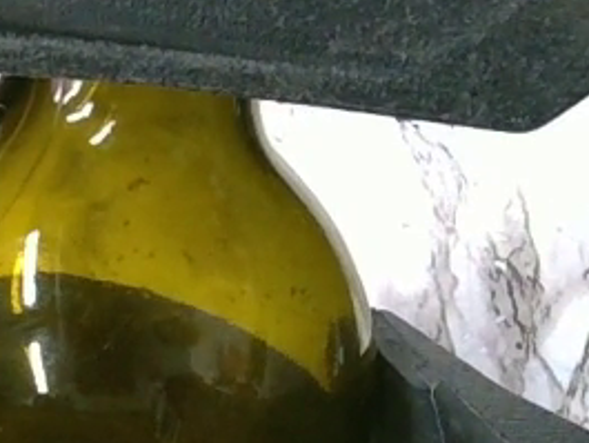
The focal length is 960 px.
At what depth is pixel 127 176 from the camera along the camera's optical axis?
10.0cm

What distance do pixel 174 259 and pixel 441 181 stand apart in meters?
0.191

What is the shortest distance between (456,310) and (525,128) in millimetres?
181

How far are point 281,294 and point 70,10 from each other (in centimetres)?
3.9

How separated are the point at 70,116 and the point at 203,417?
34 mm

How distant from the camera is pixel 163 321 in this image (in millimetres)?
98

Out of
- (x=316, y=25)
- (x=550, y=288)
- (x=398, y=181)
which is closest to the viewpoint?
(x=316, y=25)

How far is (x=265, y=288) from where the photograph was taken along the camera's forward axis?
4.12 inches

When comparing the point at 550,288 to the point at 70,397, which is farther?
the point at 550,288

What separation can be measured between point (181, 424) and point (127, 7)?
0.042 meters

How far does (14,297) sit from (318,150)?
0.697ft

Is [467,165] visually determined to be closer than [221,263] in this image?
No

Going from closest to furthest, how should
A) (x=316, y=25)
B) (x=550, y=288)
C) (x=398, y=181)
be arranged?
1. (x=316, y=25)
2. (x=550, y=288)
3. (x=398, y=181)

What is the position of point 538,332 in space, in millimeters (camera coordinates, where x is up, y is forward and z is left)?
(-28, 258, -61)

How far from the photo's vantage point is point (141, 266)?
0.098m

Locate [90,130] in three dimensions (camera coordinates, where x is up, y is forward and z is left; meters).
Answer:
(0.010, 0.100, 0.022)

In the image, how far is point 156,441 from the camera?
0.097m

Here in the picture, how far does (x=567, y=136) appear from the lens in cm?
27.0

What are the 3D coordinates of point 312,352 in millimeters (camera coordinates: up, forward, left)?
(-15, 108, -2)

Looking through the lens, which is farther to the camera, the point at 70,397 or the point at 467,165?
the point at 467,165

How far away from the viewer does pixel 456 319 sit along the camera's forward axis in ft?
0.879

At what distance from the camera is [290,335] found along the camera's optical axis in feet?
0.348

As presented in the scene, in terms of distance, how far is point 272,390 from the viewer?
104mm
